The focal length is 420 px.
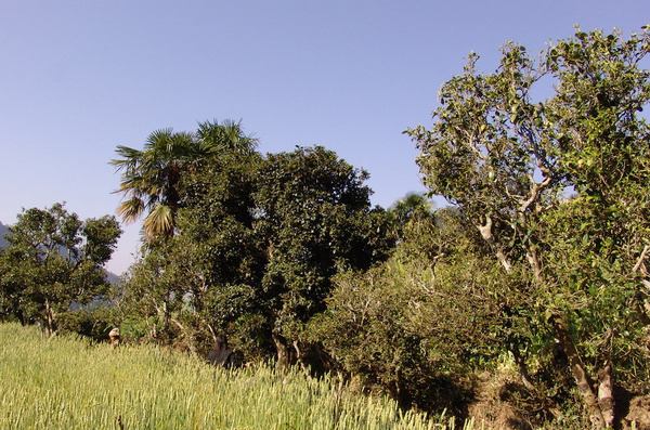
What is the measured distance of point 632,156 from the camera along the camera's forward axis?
5.50m

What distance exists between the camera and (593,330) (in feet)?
23.8

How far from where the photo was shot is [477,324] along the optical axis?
6078 mm

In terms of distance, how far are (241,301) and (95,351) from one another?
3.37 m

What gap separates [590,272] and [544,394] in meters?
4.32

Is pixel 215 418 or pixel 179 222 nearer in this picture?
pixel 215 418

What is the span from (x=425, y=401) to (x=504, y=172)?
5.48m

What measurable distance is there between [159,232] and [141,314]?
2.65 m

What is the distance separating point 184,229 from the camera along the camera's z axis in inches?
460

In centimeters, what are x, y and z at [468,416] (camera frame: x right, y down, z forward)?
(326, 458, 956)

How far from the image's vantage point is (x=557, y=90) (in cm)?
688

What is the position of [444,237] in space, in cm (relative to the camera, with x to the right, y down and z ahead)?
(264, 50, 927)

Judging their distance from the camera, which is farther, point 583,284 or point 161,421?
point 583,284

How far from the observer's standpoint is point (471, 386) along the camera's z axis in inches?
401

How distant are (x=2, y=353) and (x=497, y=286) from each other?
10.1 metres

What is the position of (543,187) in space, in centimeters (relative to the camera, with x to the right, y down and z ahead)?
(359, -44, 691)

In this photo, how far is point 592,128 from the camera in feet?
19.1

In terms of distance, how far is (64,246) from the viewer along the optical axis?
65.5 feet

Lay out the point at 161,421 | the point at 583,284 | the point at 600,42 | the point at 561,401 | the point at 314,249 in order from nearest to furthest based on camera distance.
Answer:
the point at 161,421, the point at 583,284, the point at 600,42, the point at 561,401, the point at 314,249

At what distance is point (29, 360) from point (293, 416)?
261 inches

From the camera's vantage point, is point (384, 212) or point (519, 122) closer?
point (519, 122)

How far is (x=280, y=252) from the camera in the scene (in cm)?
1080

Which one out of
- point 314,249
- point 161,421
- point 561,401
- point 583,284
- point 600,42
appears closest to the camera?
point 161,421
